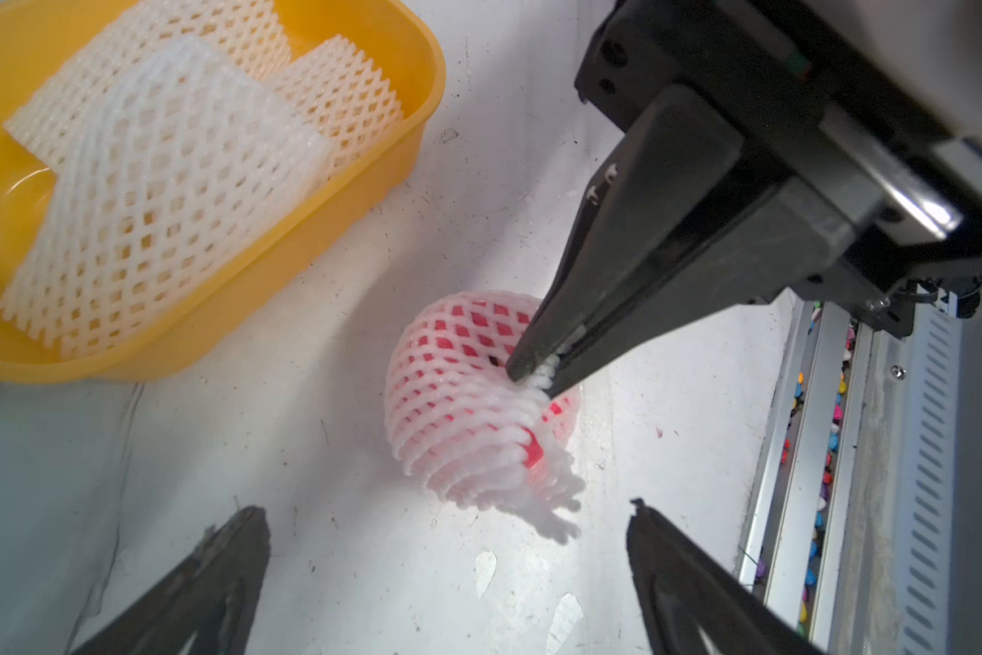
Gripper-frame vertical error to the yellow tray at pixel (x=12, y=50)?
up by 0.110 m
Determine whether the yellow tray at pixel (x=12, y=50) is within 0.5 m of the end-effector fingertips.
yes
